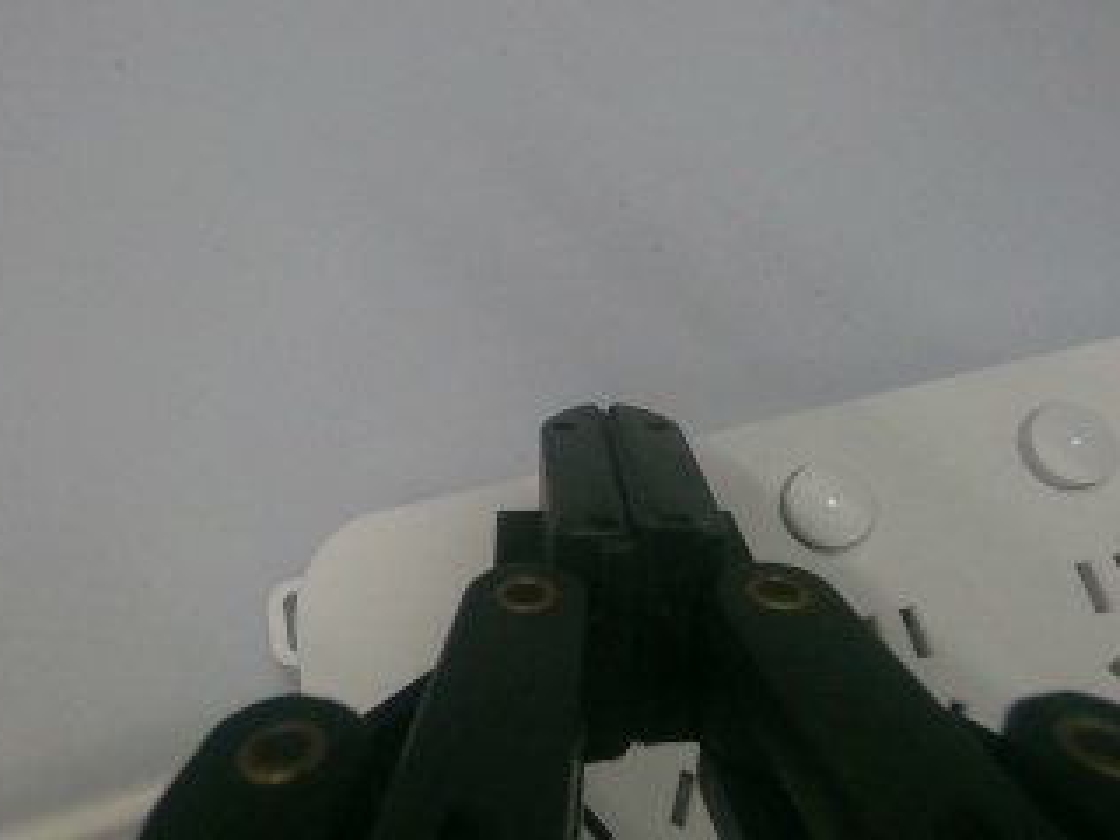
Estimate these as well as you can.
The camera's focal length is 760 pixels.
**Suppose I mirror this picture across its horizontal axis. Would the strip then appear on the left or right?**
right

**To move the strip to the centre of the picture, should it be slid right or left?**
left

